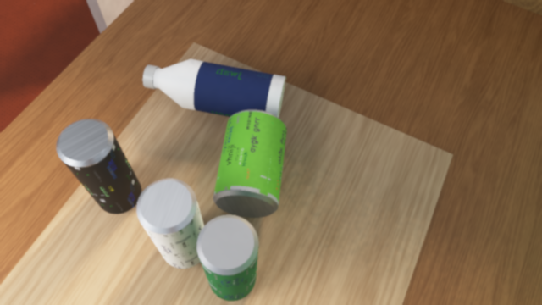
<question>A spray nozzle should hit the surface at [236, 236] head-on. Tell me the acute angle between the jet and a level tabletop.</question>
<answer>~90°.</answer>
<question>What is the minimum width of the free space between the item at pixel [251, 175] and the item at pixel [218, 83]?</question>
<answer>~1 centimetre.</answer>
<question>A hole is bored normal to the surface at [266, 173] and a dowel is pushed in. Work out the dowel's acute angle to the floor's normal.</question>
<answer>~32°.</answer>
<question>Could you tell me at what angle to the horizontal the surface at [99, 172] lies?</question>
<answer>~90°.</answer>
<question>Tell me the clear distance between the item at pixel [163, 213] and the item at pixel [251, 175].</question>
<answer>~3 centimetres.</answer>
